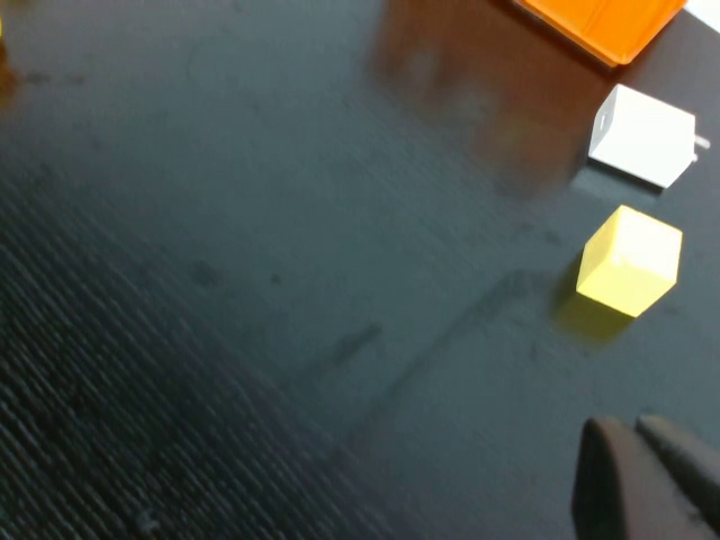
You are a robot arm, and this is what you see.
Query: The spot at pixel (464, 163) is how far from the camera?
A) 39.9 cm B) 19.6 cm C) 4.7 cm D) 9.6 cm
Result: A
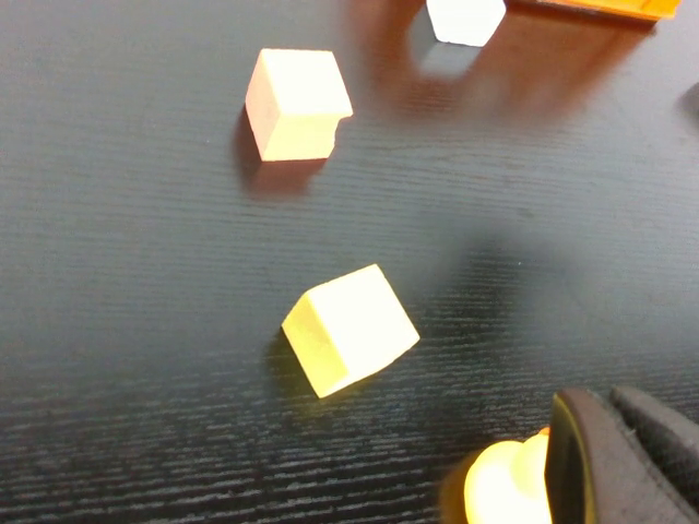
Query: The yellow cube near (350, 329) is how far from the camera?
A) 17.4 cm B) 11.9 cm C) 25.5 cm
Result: C
